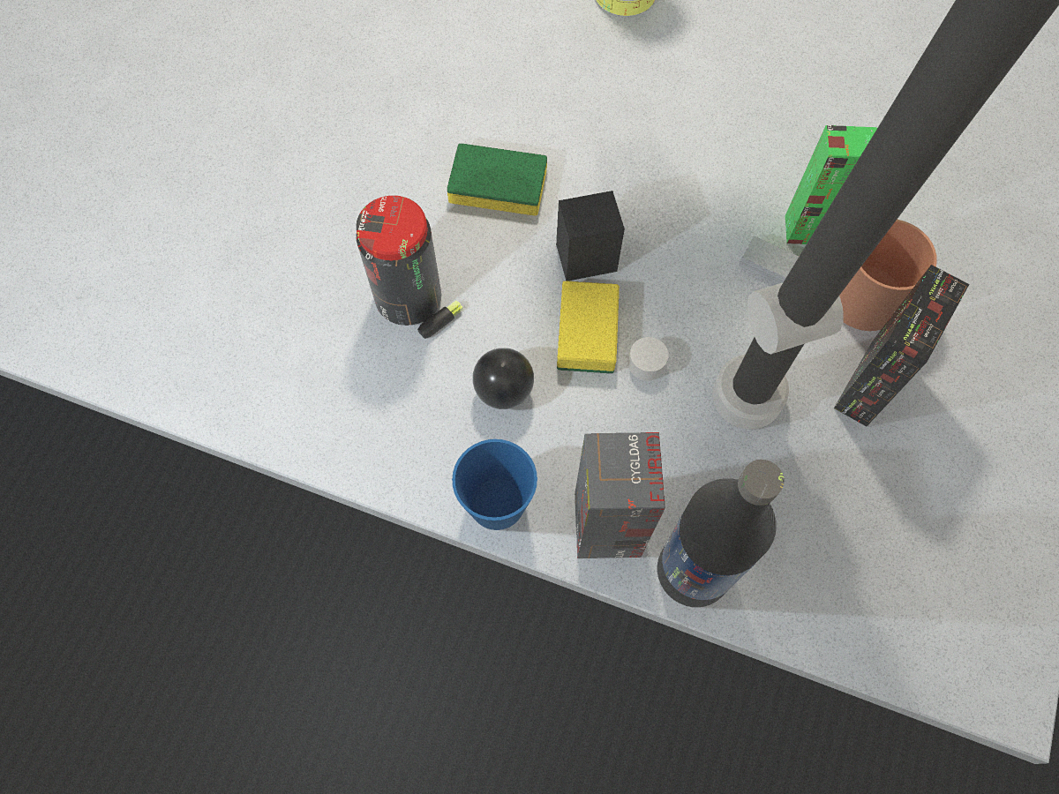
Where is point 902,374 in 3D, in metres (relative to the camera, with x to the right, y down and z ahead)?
(0.362, -0.022, 0.895)

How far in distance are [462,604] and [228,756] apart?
17.01 inches

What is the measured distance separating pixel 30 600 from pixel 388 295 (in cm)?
98.5

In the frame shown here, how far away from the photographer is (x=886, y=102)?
1.19 m

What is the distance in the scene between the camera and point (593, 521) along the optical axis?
2.697 ft

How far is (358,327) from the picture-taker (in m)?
1.06

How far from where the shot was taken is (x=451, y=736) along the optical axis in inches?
57.48

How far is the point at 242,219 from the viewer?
111.4cm

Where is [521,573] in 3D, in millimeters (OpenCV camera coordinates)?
(-13, 300, 1562)

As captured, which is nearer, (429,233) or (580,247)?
(429,233)

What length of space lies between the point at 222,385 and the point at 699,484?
1.756ft

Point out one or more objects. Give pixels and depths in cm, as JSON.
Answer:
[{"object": "cap", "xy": [648, 358], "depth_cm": 101.5}, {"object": "box", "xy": [589, 235], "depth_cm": 100.0}]

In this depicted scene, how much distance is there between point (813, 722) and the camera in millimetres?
1470

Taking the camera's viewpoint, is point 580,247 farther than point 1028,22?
Yes

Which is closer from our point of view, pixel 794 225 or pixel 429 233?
pixel 429 233

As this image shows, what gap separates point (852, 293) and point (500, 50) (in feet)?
1.84

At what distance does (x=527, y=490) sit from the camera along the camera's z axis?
3.078 feet

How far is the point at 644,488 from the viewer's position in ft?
2.60
